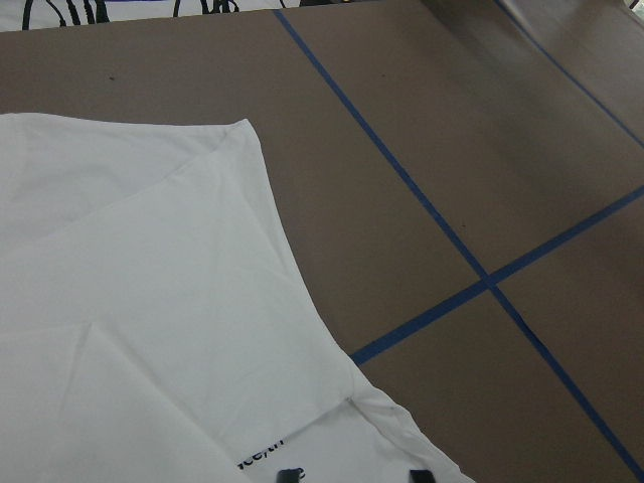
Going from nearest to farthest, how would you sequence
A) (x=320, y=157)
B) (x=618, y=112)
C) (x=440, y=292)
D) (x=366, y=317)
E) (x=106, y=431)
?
(x=106, y=431) < (x=366, y=317) < (x=440, y=292) < (x=320, y=157) < (x=618, y=112)

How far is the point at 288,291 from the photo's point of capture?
352 mm

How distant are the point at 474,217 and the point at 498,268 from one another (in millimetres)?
57

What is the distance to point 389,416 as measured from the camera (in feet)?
1.046

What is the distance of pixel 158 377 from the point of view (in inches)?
11.48

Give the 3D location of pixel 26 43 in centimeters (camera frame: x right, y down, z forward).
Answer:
(-26.4, -17.9, 41.5)

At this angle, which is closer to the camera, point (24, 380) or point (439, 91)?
point (24, 380)

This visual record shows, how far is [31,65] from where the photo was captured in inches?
15.86

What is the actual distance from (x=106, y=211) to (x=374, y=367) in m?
0.228

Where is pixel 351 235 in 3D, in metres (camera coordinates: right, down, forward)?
(0.025, -0.007, 0.401)

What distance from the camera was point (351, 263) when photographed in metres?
0.385

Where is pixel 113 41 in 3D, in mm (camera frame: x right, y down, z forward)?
(-201, -195, 448)

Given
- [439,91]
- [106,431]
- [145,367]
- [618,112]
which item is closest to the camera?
[106,431]

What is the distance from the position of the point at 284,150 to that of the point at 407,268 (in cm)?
15.6

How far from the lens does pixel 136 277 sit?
32.4cm

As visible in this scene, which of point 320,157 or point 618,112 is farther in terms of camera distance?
point 618,112

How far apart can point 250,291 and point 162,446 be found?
11.7cm

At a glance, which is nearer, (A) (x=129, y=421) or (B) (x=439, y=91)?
(A) (x=129, y=421)

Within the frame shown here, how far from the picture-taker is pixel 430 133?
1.684 ft

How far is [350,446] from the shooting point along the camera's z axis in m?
0.301

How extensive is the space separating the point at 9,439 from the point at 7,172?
192mm

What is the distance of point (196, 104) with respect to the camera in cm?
43.5

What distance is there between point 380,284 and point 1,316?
26.3 centimetres
